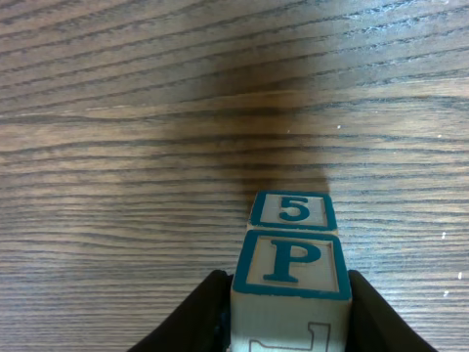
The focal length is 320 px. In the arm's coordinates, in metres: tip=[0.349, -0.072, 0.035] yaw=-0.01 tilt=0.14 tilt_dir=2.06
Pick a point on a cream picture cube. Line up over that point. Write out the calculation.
Cream picture cube: pixel (290, 288)
Where the gripper would land: (274, 289)
Offset right in the picture ~ 0.005 m
Offset up in the picture ~ 0.012 m
Picture right, in the arm's axes = (cos(yaw), sin(yaw)) = (cos(-0.01), sin(-0.01)) = (1.000, -0.010)
Picture up, in the arm's axes = (-sin(yaw), cos(yaw)) = (0.010, 1.000)
Move = offset right * picture right + offset up * picture up = 0.005 * (1.000, -0.010) + 0.012 * (0.010, 1.000) = (0.005, 0.012) m
New position = tip + move = (0.349, -0.072) + (0.005, 0.012) = (0.354, -0.060) m
Distance to move = sqrt(0.005**2 + 0.012**2) = 0.013 m
Lined up before the move (within 0.02 m)? 0.013 < 0.02, so yes
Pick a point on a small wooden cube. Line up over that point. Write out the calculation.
Small wooden cube: pixel (288, 210)
Where the gripper would land: (274, 289)
Offset right in the picture ~ 0.003 m
Offset up in the picture ~ 0.014 m
Picture right, in the arm's axes = (cos(yaw), sin(yaw)) = (cos(-0.01), sin(-0.01)) = (1.000, -0.010)
Picture up, in the arm's axes = (-sin(yaw), cos(yaw)) = (0.010, 1.000)
Move = offset right * picture right + offset up * picture up = 0.003 * (1.000, -0.010) + 0.014 * (0.010, 1.000) = (0.003, 0.014) m
New position = tip + move = (0.349, -0.072) + (0.003, 0.014) = (0.352, -0.058) m
Distance to move = sqrt(0.003**2 + 0.014**2) = 0.014 m
Lined up before the move (within 0.02 m)? 0.014 < 0.02, so yes
